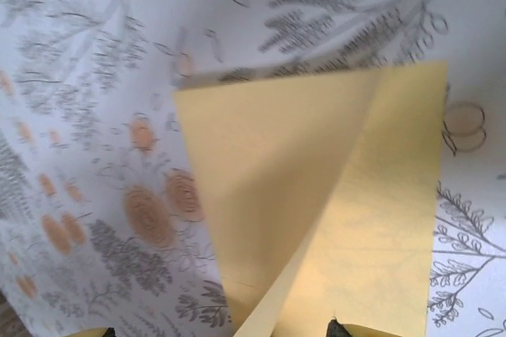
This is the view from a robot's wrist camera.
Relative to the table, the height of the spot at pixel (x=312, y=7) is 0.0 inches.
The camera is 4.4 inches above the table.
